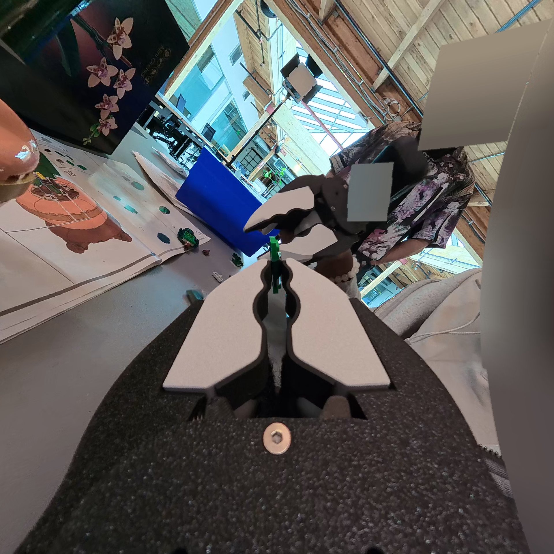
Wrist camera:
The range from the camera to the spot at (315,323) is 0.084 metres.
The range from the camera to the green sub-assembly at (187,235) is 0.323 metres.
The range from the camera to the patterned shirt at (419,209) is 0.898 metres.
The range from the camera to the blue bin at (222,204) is 0.446 metres.
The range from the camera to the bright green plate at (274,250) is 0.133 metres.
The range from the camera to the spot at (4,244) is 0.131 metres.
